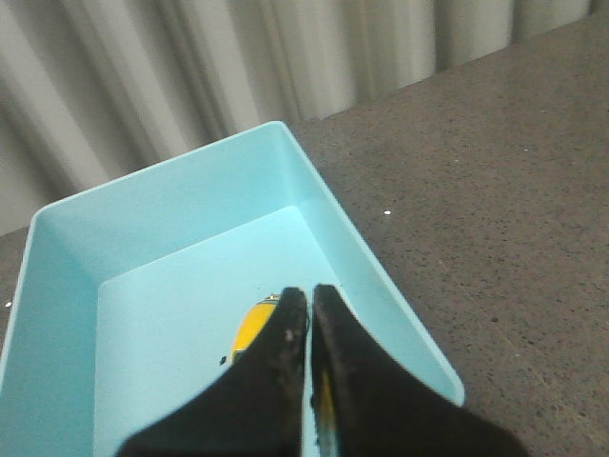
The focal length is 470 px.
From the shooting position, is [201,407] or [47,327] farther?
[47,327]

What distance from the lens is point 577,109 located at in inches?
21.82

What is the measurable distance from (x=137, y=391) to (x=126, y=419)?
0.86 inches

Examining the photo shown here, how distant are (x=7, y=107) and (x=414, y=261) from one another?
48.8cm

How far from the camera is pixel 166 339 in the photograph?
405mm

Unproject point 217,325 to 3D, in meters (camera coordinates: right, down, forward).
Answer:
(-0.076, 0.100, 0.406)

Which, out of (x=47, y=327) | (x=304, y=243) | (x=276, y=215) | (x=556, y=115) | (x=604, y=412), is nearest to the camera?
(x=604, y=412)

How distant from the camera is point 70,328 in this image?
0.39m

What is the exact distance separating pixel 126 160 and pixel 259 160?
24.9 centimetres

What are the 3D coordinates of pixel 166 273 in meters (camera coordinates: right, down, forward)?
(-0.137, 0.063, 0.465)

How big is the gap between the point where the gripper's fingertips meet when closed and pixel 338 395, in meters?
0.05

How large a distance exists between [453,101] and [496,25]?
0.488ft

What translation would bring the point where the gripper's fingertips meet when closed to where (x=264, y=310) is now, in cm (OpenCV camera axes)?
(-3.1, 4.5, 24.4)

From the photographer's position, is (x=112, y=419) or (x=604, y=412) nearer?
(x=604, y=412)

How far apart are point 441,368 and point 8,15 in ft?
1.68

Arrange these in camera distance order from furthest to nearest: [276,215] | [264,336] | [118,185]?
1. [276,215]
2. [118,185]
3. [264,336]

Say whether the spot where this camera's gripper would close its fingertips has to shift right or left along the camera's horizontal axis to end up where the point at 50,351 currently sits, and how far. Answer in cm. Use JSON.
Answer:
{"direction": "left", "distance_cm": 18.5}

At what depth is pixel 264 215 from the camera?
50.0cm

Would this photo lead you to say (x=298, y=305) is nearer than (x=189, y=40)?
Yes

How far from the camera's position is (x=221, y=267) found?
1.500ft

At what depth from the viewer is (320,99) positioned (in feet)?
2.12

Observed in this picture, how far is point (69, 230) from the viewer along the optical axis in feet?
1.42

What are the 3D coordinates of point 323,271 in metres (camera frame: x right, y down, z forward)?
(0.016, 0.057, 0.428)

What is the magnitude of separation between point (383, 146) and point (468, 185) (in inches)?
4.83

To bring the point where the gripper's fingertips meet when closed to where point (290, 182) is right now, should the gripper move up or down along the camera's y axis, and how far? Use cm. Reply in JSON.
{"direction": "up", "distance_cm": 6.1}

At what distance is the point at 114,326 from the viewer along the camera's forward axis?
1.407 feet

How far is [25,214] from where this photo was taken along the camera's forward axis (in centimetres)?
58.9
